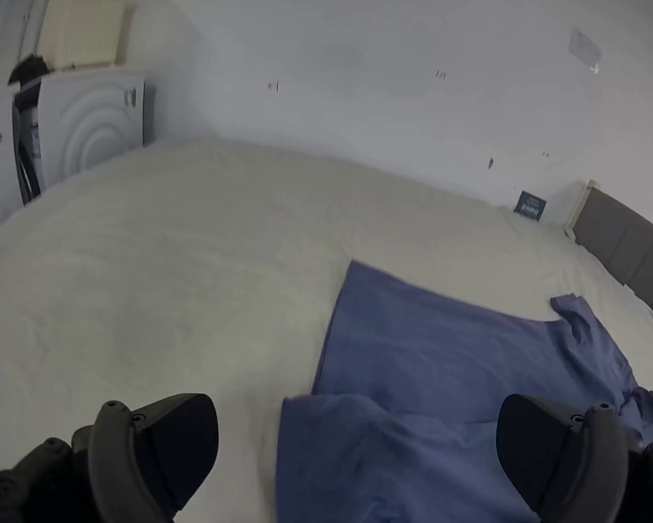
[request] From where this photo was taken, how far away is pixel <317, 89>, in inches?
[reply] Approx. 36.6 inches.
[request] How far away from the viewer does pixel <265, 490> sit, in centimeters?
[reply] Approx. 15.6 centimeters.
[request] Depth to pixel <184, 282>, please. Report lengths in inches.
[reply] Approx. 12.7 inches.
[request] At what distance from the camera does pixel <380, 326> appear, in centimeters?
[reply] Approx. 32.0 centimeters.
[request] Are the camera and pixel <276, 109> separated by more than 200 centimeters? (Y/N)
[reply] N.
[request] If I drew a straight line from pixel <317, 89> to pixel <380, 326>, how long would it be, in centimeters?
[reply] Approx. 99.9 centimeters.
